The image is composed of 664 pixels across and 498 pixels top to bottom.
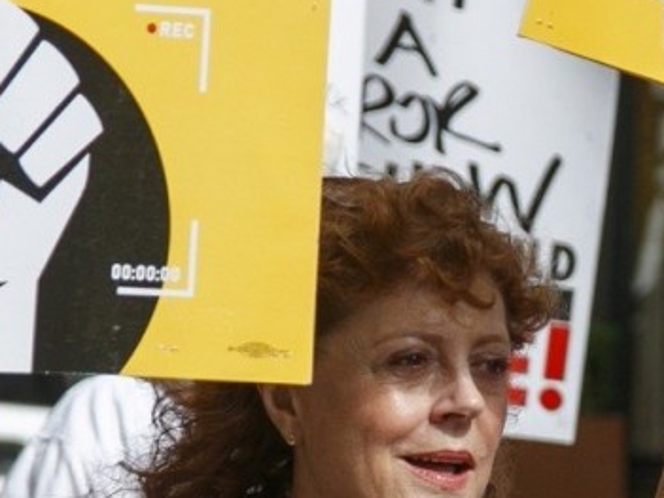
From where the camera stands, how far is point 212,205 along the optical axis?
14.6 ft

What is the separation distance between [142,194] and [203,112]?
0.30 feet

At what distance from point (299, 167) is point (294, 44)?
0.11 m

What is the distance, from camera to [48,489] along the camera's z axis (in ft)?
26.2

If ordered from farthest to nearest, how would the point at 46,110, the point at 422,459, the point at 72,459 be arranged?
the point at 72,459
the point at 422,459
the point at 46,110

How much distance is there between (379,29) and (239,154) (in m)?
6.27

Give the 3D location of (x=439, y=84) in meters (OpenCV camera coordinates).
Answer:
(0.23, -0.34, 10.49)

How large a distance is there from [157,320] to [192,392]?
60.8 inches

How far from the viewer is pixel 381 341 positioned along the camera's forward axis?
550 cm

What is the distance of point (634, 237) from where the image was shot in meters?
25.1

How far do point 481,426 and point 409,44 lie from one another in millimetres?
5112

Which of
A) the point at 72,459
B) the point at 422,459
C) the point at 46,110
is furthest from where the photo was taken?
the point at 72,459

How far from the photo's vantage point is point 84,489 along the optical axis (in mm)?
7826

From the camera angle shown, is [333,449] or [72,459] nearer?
[333,449]

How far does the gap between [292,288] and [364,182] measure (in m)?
1.20

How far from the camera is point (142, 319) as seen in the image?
4482 millimetres

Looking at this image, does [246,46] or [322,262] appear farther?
[322,262]

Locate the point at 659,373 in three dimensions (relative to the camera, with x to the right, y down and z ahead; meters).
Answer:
(1.65, 0.63, 25.36)

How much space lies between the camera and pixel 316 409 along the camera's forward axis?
18.3 feet

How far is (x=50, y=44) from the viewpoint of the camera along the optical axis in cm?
440

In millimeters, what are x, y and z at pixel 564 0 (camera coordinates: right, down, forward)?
(224, -239, 4844)

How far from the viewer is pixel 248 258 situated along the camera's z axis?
4.48 m

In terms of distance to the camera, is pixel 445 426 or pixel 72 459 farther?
pixel 72 459
